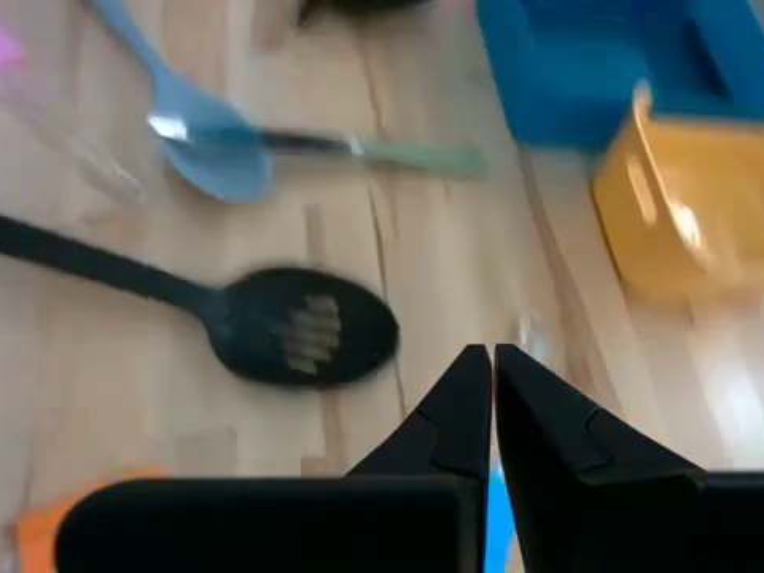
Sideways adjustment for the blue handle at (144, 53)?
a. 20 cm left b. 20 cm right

a

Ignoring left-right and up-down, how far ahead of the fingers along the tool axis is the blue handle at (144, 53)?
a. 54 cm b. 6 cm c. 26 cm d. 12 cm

c

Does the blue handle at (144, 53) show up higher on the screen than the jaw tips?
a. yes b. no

a

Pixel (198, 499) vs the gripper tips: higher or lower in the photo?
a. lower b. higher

a

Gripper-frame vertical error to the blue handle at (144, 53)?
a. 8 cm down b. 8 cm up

b

